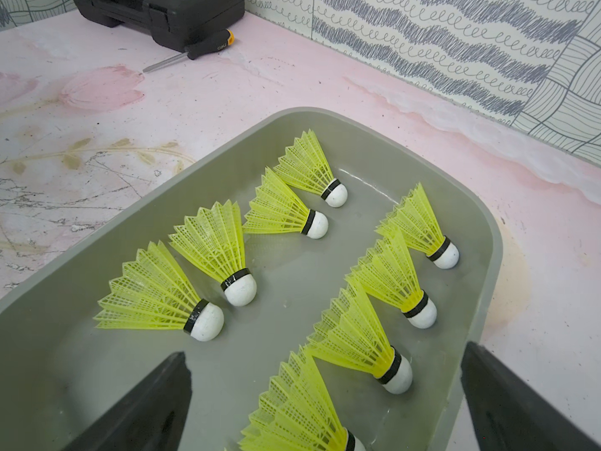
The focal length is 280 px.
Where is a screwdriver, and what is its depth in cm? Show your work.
Position in the image: (214, 43)
Endpoints: (144, 73), (233, 35)
Span in the image = √((233 - 144)² + (73 - 35)²) = 97 px
Real span ≈ 15.6 cm
Distance from the camera = focal length · real span / span in the image = 280 · 15.6 / 97 = 45.0 cm
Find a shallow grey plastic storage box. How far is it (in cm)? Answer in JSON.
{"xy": [37, 371], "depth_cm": 19.4}
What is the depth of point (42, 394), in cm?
19.1
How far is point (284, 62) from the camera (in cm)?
49.6
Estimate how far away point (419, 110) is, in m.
0.451
